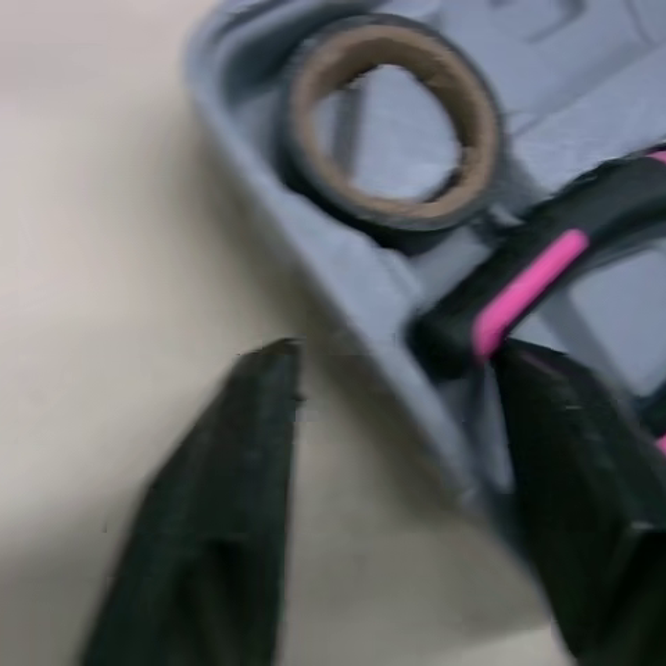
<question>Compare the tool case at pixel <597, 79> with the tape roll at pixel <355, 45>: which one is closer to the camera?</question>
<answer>The tape roll.</answer>
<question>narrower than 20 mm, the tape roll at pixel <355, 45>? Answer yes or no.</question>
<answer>No.</answer>
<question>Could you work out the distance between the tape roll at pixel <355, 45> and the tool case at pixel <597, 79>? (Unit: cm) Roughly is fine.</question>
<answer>5 cm.</answer>
